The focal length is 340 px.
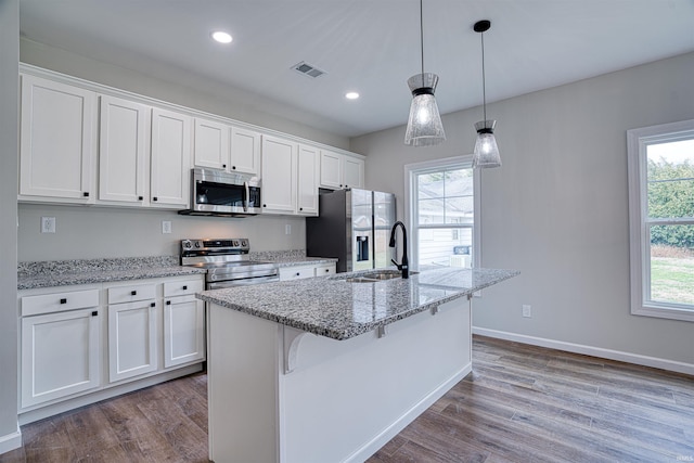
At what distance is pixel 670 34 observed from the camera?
254 cm

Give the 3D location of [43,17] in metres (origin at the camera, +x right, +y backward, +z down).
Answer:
(-2.01, -2.26, -1.42)

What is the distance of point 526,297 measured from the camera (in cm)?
360

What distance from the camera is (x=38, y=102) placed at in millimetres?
2316

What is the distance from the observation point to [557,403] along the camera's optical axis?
2334 millimetres

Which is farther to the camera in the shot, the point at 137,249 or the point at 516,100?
the point at 516,100

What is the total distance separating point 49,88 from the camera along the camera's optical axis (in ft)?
7.74

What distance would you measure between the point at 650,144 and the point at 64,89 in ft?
15.5

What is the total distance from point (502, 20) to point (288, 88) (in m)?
1.98

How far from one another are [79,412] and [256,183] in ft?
7.61

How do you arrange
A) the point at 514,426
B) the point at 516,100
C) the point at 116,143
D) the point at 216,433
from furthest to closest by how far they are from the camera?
the point at 516,100 > the point at 116,143 > the point at 514,426 > the point at 216,433

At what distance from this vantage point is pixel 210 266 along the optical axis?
9.91ft

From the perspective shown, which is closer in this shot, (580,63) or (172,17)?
(172,17)

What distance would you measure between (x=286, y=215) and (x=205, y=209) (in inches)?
43.0

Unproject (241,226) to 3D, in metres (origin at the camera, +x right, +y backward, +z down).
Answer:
(-1.18, -3.80, -0.06)

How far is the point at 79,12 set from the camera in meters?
2.21

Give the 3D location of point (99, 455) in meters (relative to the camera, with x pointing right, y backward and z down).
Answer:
(-1.34, -1.84, 1.21)

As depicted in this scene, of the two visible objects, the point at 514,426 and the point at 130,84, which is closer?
the point at 514,426

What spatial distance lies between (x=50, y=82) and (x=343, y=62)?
7.01 ft

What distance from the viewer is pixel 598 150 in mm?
3188

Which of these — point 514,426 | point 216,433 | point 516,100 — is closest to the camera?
point 216,433

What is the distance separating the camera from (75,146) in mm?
2473

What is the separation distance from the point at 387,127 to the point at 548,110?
1950 mm
